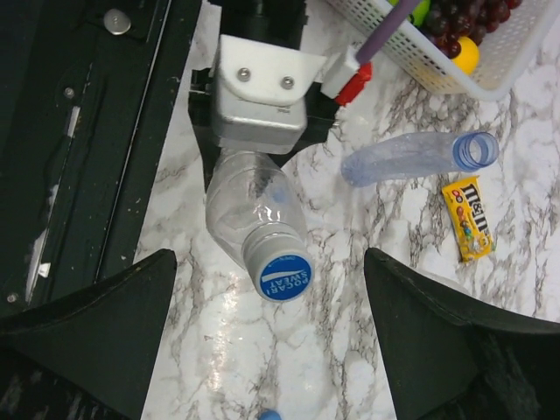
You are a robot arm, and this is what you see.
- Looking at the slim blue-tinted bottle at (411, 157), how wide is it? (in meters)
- 0.044 meters
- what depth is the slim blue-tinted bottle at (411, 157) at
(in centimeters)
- 34.4 centimeters
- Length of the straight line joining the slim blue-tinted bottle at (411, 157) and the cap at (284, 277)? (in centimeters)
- 24.3 centimeters
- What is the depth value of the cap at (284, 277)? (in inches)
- 6.2 inches
